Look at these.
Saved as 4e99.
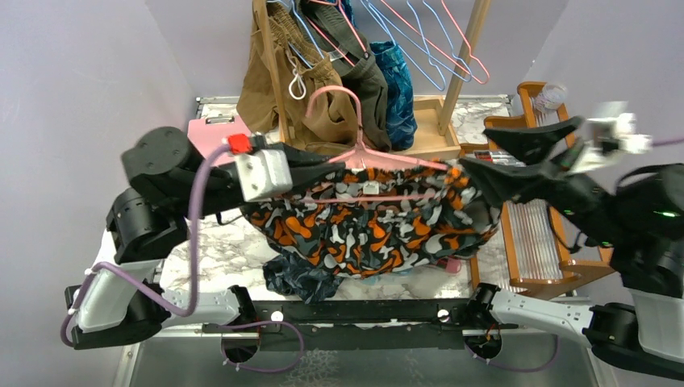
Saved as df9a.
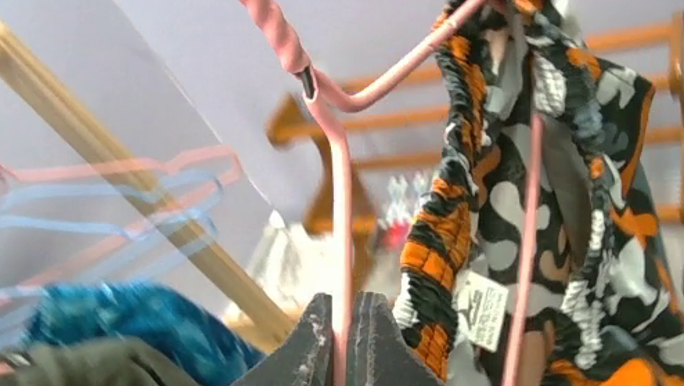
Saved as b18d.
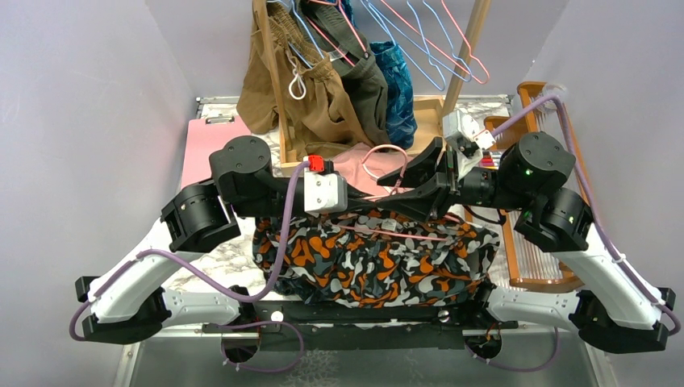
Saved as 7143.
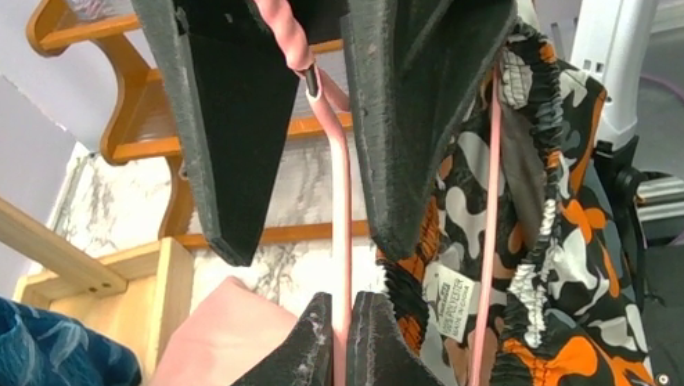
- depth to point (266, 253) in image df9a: 114 cm
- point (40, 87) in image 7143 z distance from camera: 96 cm
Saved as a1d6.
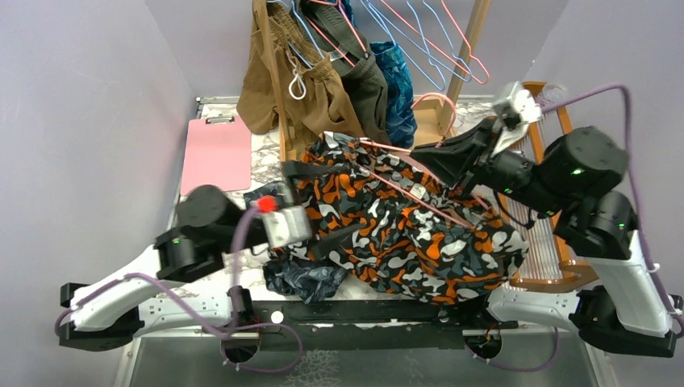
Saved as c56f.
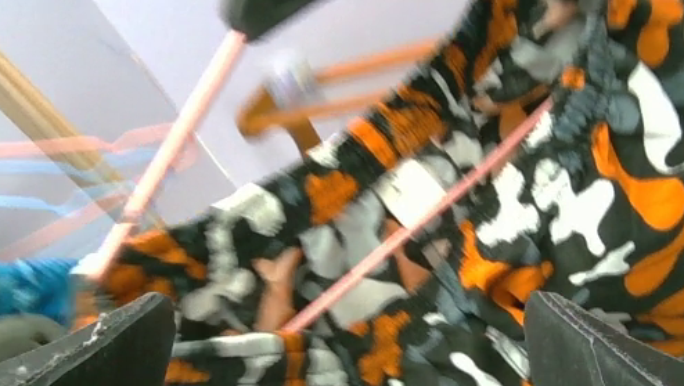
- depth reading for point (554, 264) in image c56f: 26 cm
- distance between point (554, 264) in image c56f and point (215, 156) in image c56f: 90 cm
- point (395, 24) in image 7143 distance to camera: 12 cm
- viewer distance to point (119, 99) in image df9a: 94 cm
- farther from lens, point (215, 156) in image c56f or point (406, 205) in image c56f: Point (215, 156) in image c56f
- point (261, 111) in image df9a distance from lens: 105 cm
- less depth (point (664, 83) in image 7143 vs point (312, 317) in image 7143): Point (312, 317) in image 7143
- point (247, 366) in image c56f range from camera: 21 cm
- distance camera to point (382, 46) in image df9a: 88 cm
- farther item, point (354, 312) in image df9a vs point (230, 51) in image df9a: Point (230, 51) in image df9a
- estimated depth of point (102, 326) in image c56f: 12 cm
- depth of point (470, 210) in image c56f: 27 cm
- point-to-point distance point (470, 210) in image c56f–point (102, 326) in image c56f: 19 cm
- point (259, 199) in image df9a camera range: 120 cm
